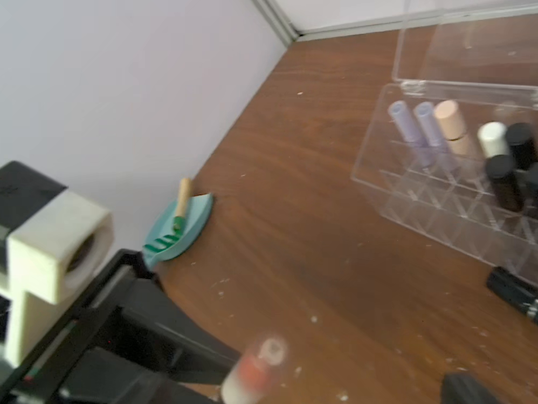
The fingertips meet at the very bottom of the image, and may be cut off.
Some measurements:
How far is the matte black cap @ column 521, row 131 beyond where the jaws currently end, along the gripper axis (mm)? 202 millimetres.
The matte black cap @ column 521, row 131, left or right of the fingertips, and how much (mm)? Right by 175 millimetres.
